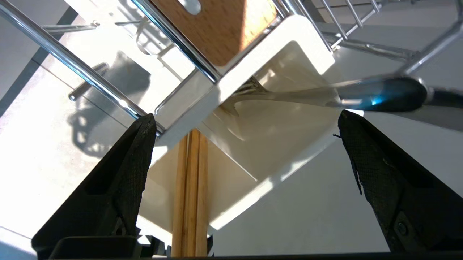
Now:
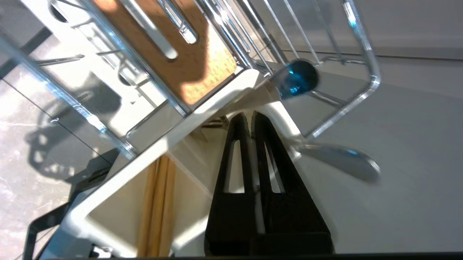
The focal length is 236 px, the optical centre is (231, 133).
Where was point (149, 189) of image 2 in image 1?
[182, 168]
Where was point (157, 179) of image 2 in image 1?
[188, 157]
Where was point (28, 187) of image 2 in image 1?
[76, 165]
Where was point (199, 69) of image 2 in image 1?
[229, 21]
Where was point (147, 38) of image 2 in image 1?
out of view
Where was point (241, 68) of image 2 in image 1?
[282, 16]
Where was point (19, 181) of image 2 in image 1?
[68, 160]
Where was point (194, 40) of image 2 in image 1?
out of view
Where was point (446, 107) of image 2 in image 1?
out of view
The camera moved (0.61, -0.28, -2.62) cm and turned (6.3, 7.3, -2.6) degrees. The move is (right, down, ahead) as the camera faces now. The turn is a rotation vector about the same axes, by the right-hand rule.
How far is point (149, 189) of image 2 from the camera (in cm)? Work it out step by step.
Match in image 1: (182, 168)
Lens distortion: small
Corrected for the turn = (182, 168) rotated by (-6.3, -7.3, 2.6) degrees = (146, 194)
Parallax in y = 194 - 189 = 5 px, too small to triangulate
Depth ~ 21.0 cm
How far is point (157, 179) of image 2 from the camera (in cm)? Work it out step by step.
Match in image 1: (188, 157)
Lens distortion: small
Corrected for the turn = (188, 157) rotated by (-6.3, -7.3, 2.6) degrees = (153, 182)
Parallax in x = 153 - 157 = -4 px, too small to triangulate
Depth ~ 22.2 cm
